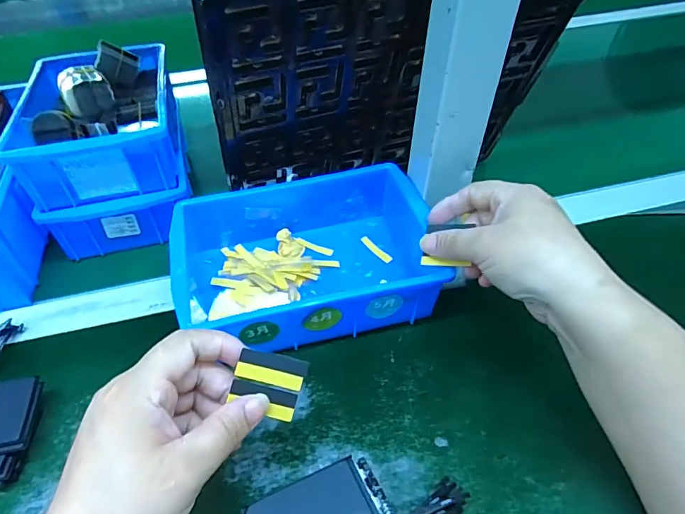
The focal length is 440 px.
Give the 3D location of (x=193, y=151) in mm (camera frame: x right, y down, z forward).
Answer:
(-191, -135, 553)

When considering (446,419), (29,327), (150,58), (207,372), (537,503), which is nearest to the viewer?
(207,372)

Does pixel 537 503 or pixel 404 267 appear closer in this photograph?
pixel 537 503

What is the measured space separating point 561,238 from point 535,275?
0.085 feet

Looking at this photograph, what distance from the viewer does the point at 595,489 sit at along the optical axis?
27.6cm

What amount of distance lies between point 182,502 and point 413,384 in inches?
7.34

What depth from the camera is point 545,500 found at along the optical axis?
10.87 inches

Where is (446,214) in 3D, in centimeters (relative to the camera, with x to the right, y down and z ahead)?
(7.6, -3.1, 33.4)

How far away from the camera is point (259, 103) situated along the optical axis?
0.343m

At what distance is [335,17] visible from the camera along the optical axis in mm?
301

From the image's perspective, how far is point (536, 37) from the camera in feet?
1.279

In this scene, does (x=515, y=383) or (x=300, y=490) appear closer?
(x=300, y=490)

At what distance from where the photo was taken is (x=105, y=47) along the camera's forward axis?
1.415 feet

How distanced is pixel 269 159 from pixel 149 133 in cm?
10.4

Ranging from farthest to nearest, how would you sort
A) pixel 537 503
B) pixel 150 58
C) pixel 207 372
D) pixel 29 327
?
1. pixel 150 58
2. pixel 29 327
3. pixel 537 503
4. pixel 207 372

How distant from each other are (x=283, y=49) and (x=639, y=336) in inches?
10.76

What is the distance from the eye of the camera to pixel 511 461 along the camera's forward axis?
0.291 metres

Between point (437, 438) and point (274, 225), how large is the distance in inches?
8.94

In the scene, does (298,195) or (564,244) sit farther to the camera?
(298,195)

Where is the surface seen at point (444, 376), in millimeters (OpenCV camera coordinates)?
(74, 88, 334)

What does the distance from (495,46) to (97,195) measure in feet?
1.095

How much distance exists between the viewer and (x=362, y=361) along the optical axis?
13.45 inches

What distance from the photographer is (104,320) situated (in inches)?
14.44
